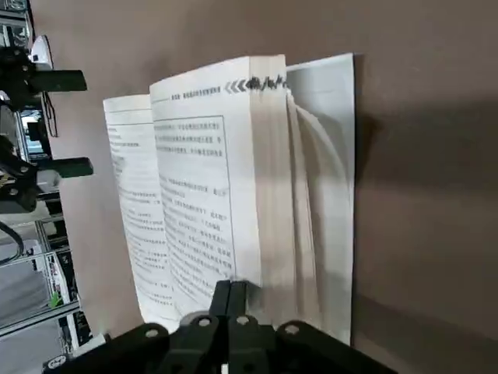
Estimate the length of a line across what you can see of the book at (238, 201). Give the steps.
True size: about 12.3 cm
Endpoints: (215, 64), (257, 314)
Apparent size = sqrt((257 - 215)^2 + (314 - 64)^2) = 254 px
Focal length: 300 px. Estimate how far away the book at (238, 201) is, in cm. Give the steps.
Depth = focal length * true size / apparent size = 300 * 12.3 / 254 = 14.5 cm
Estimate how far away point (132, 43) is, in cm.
32.4
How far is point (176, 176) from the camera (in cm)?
18.9
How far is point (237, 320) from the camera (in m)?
0.11
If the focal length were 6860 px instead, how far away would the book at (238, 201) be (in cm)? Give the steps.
Depth = focal length * true size / apparent size = 6860 * 12.3 / 254 = 332.2 cm
